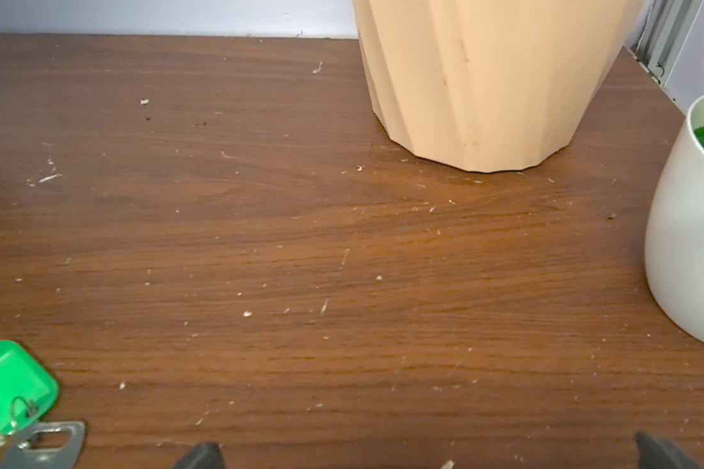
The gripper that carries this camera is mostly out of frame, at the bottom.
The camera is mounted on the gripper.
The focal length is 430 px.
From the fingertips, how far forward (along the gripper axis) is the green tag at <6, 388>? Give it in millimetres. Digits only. 64
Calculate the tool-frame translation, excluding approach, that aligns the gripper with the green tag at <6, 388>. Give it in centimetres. 16.7 left, 4.7 down
